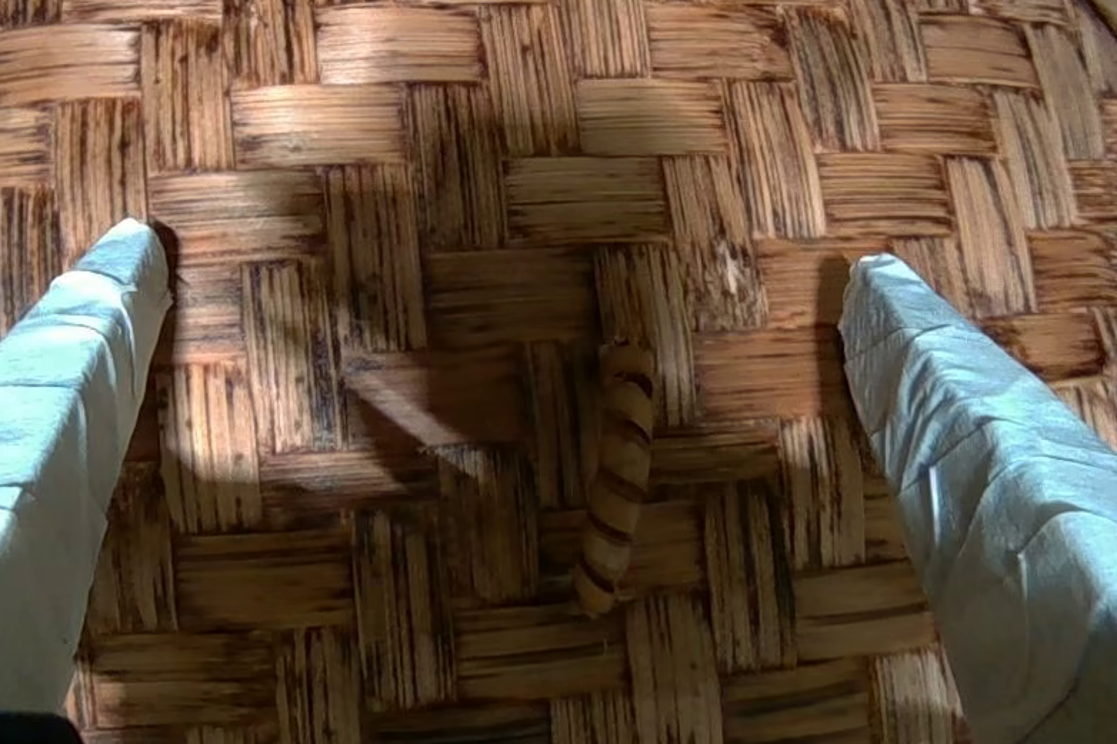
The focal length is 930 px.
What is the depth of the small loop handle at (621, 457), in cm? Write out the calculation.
Actual size ≈ 3.9 cm
Edge pixels: (602, 613), (635, 345)
Size in the image = √((635 - 602)² + (613 - 345)²) = 270 px
Distance = focal length · actual size / size in the image = 930 · 3.9 / 270 = 13.4 cm
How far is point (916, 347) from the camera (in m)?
0.11
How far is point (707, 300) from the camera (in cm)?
14.0
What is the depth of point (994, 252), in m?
0.15
